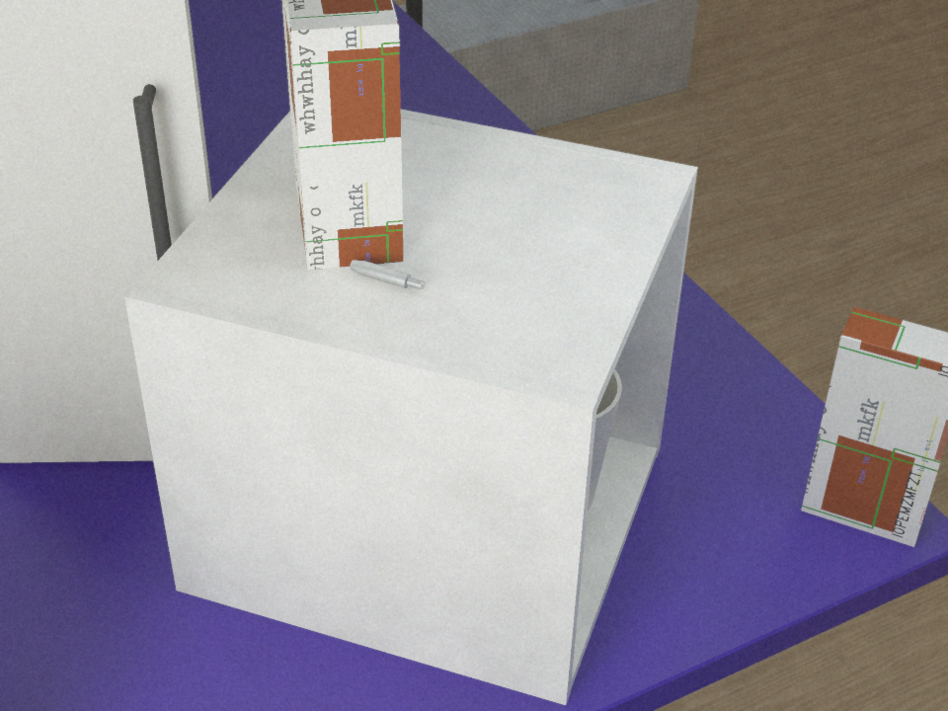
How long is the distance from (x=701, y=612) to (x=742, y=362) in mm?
286

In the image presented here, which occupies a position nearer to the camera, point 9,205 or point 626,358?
point 9,205

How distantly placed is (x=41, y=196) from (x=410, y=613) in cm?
37.6

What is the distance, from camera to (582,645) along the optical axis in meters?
1.00

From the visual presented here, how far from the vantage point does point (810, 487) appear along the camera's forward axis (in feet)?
3.60

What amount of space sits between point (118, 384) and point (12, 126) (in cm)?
22.7

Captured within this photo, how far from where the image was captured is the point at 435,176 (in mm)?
983

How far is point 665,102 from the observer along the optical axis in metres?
3.44

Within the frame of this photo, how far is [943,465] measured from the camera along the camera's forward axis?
8.217ft

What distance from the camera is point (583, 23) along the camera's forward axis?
3.21m

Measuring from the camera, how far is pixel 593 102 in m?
3.36

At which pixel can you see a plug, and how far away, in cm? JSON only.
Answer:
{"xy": [385, 275], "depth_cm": 88.5}

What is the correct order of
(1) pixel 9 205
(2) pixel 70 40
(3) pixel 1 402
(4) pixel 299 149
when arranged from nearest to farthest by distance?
(4) pixel 299 149 < (2) pixel 70 40 < (1) pixel 9 205 < (3) pixel 1 402

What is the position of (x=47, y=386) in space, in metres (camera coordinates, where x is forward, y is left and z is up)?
(1.092, 0.321, -0.023)

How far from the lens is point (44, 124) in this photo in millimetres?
947

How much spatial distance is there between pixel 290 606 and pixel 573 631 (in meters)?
0.21

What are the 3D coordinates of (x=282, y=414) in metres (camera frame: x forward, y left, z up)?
(0.892, 0.118, -0.036)

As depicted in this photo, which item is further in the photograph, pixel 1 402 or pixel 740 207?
pixel 740 207
